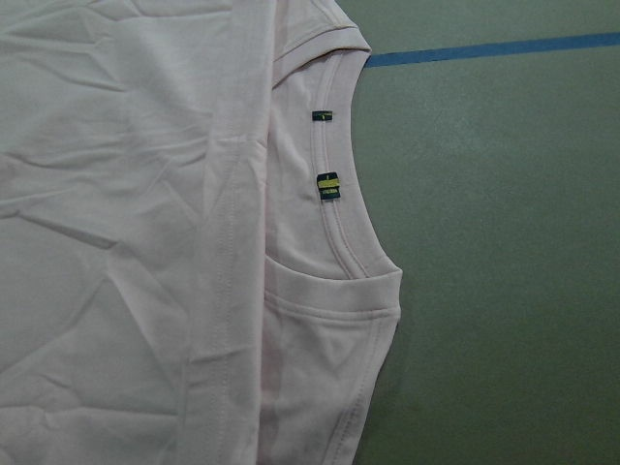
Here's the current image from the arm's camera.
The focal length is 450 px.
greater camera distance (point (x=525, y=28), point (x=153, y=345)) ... Point (x=525, y=28).
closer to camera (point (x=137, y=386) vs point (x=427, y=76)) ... Point (x=137, y=386).
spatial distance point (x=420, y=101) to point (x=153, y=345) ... 20.8cm.
